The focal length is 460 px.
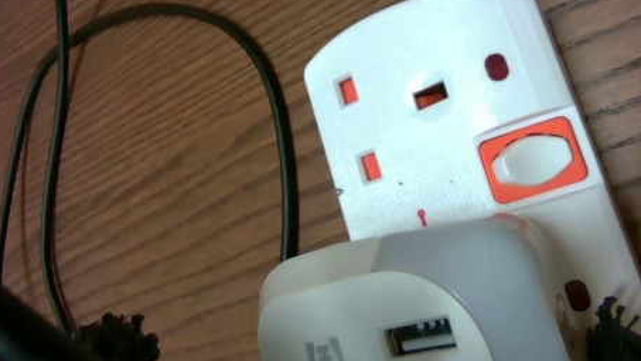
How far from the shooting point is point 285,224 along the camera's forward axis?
170 mm

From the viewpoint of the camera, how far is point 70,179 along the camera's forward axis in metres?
0.259

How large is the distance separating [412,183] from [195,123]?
11.7 cm

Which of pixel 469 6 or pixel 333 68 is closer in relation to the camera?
pixel 469 6

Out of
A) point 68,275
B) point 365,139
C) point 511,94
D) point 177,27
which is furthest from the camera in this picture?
point 68,275

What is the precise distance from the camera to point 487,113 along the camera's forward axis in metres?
0.105

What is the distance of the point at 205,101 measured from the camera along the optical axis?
0.647ft

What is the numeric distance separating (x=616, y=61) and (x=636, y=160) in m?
0.026

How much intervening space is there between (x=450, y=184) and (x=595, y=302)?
0.134 feet

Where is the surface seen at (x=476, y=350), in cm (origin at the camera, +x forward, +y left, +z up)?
(7.4, -2.6, -2.8)

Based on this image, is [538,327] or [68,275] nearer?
[538,327]

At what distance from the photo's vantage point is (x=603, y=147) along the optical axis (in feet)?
0.368

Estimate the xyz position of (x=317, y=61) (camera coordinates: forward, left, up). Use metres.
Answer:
(0.132, 0.000, 0.034)

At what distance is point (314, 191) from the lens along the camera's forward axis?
166mm

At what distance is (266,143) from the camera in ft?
0.585

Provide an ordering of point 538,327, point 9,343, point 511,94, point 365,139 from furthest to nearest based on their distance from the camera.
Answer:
point 365,139 → point 511,94 → point 538,327 → point 9,343

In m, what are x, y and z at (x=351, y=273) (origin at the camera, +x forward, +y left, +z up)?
(0.089, -0.006, -0.018)

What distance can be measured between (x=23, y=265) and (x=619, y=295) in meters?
0.312

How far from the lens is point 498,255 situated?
0.077 metres

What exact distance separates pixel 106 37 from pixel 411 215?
0.194 metres

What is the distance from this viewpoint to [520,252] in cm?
7.7

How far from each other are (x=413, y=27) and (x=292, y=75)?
0.066 meters
